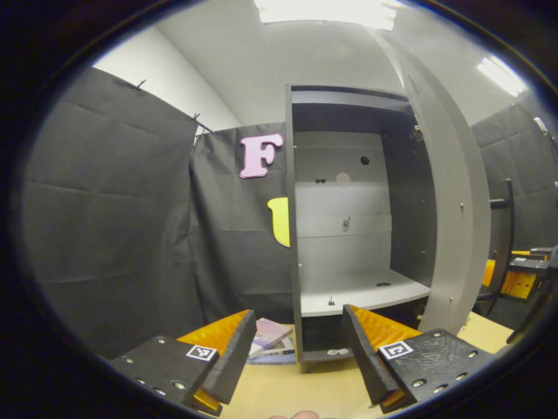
dist the spot at pixel (204,196) to the spot at pixel (399,128)?
Options: 104 centimeters | 65 centimeters
104 centimeters
Depth to the spot at pixel (409,191), please.
Options: 11 centimeters | 49 centimeters | 30 centimeters | 18 centimeters
49 centimeters
Could you tell me how far apart the spot at pixel (276,124) and the spot at pixel (220,176) really are?
Options: 6 centimeters | 26 centimeters | 56 centimeters | 12 centimeters
56 centimeters
camera distance: the spot at pixel (399,128) less than the spot at pixel (204,196)?
Options: Yes | No
Yes
Depth to the spot at pixel (276,124), please.
Options: 436 centimeters | 182 centimeters | 282 centimeters | 118 centimeters
118 centimeters
Work out how far the spot at pixel (357,105) is from the camera's viewpoint.
Options: 129 centimeters | 73 centimeters | 41 centimeters | 23 centimeters
41 centimeters
Find the depth of the spot at pixel (267,84).
Options: 79 centimeters | 192 centimeters | 123 centimeters
192 centimeters
